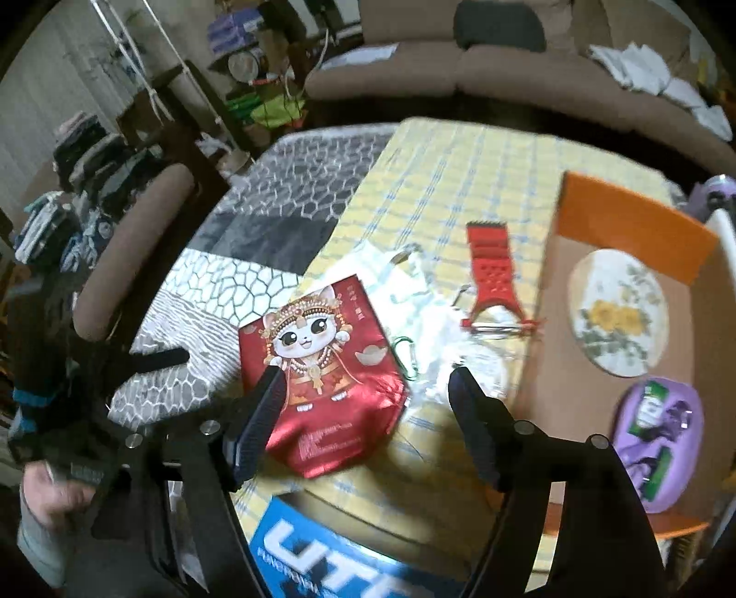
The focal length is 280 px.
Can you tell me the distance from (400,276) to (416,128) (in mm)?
341

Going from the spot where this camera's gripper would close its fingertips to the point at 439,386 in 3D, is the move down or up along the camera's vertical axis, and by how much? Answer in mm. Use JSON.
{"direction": "down", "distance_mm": 47}

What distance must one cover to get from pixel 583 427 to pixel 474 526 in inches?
5.20

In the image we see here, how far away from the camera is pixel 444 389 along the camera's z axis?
246mm

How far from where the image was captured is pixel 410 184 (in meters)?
0.389

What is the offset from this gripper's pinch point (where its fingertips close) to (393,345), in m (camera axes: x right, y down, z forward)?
(0.027, 0.011, 0.149)

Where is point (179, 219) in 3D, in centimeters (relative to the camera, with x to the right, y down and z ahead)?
(-66.7, -27.6, 83.0)

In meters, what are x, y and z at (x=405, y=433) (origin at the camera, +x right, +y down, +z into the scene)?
(0.036, 0.123, 0.235)

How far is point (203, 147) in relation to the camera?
3.660 feet

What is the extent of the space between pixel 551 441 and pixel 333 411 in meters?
0.198

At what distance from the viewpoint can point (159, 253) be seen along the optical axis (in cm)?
78.6

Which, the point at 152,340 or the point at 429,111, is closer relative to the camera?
the point at 152,340

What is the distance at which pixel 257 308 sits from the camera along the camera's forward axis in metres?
0.358

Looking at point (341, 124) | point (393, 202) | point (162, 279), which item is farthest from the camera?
point (341, 124)

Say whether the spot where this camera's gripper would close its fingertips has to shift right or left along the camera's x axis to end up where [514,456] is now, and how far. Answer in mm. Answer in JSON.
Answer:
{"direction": "right", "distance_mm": 43}

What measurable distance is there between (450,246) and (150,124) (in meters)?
1.448

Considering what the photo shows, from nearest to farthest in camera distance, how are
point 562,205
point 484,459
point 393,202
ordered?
point 484,459 → point 562,205 → point 393,202

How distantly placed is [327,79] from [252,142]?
2.154 feet

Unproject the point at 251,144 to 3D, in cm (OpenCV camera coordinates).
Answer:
(-63.4, -84.4, 132.2)

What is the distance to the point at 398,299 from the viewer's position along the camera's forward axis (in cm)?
30.1

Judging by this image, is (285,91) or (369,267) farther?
(285,91)

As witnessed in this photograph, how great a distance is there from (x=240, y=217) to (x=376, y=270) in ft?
1.041

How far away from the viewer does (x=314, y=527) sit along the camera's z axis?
163 millimetres

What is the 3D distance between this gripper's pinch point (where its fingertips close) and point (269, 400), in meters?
0.049

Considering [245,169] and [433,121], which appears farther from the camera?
[245,169]

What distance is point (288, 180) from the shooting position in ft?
1.621

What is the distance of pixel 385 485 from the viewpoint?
21.4 cm
